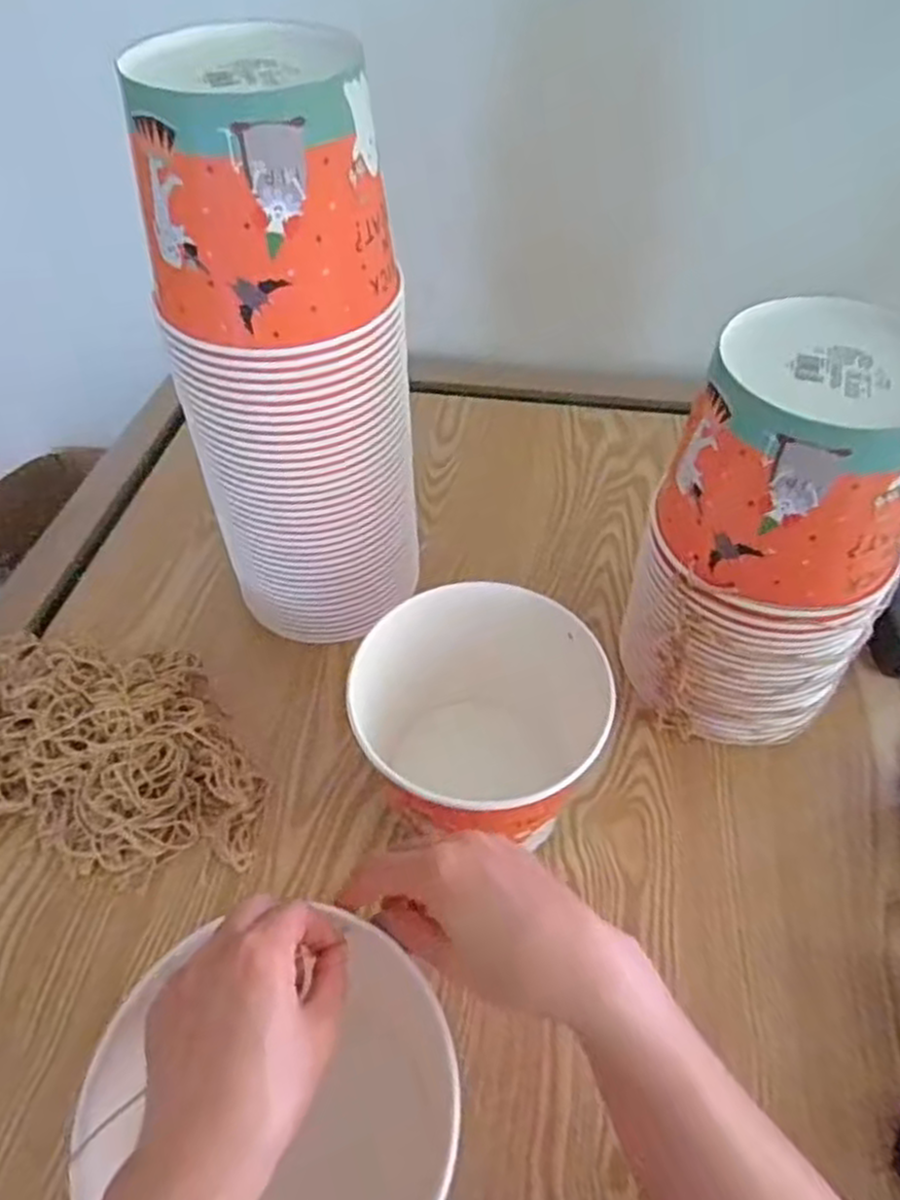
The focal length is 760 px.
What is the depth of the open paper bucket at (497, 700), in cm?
49.8
